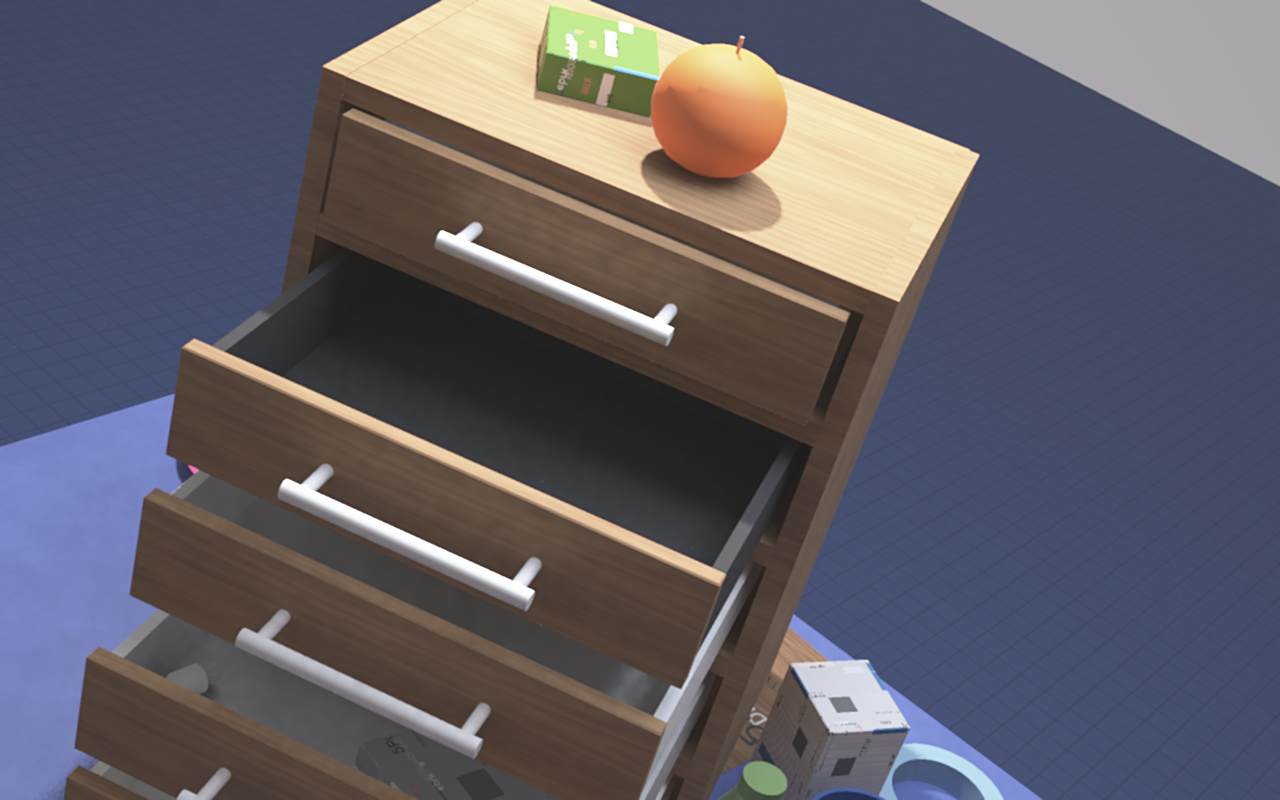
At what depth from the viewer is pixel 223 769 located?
99.5cm

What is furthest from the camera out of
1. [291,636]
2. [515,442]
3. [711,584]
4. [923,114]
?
[923,114]

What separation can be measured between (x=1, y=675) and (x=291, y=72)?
3233 mm

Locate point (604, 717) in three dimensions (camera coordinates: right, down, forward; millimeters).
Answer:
(-19, 169, 937)

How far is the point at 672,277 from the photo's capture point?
100.0cm

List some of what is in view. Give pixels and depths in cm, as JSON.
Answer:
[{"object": "plug", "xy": [197, 676], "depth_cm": 108.1}]

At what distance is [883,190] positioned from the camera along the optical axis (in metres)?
1.10

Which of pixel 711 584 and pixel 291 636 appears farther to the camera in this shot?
pixel 291 636

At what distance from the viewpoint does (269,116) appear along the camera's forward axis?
4.03 meters

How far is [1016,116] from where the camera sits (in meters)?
5.40

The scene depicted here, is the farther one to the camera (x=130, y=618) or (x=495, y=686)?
(x=130, y=618)

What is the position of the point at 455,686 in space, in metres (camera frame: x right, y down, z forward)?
(-0.101, 0.157, 0.963)

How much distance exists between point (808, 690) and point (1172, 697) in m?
2.04

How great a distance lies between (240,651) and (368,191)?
31.5cm

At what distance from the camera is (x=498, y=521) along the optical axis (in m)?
0.93

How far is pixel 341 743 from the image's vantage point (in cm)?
109.1

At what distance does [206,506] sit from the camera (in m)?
1.05

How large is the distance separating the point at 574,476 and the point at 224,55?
3.43 metres
